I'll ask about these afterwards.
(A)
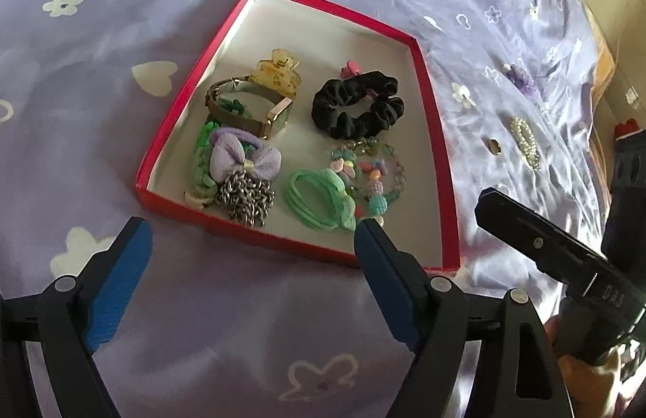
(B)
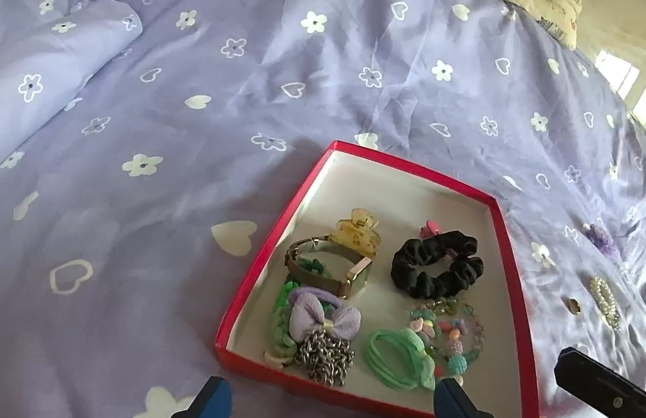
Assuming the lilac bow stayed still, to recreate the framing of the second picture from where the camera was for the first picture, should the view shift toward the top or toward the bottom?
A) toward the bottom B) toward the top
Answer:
B
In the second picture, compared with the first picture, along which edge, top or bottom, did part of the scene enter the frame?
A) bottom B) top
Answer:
B
